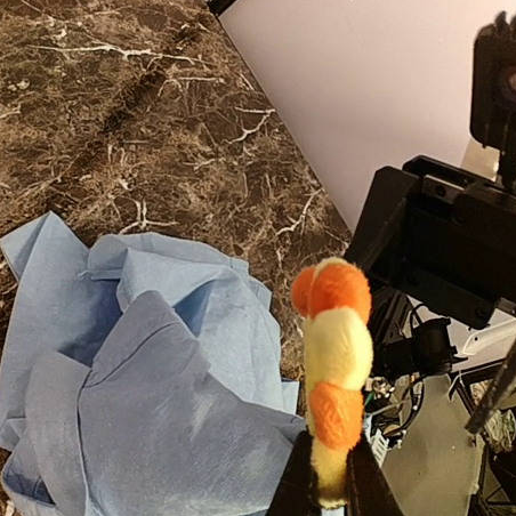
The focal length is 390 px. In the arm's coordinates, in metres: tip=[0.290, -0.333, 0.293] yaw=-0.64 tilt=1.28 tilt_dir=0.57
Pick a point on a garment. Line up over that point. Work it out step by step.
Garment: pixel (145, 404)
Where the gripper would land: (140, 461)
Gap right in the image ≈ -0.006 m
Gap up in the image ≈ 0.027 m
Image right, in the arm's axes = (cos(yaw), sin(yaw)) = (cos(-0.64), sin(-0.64)) = (0.802, -0.597)
Image up, in the arm's axes = (-sin(yaw), cos(yaw)) = (0.597, 0.802)
Move = gap right × image right + gap up × image up = -0.006 × (0.802, -0.597) + 0.027 × (0.597, 0.802) = (0.011, 0.025) m
Target = tip + move = (0.290, -0.333) + (0.011, 0.025) = (0.301, -0.308) m
Length of the move = √(0.011² + 0.025²) = 0.027 m
Already lined up (within 0.02 m)? 0.027 ≥ 0.02, so no
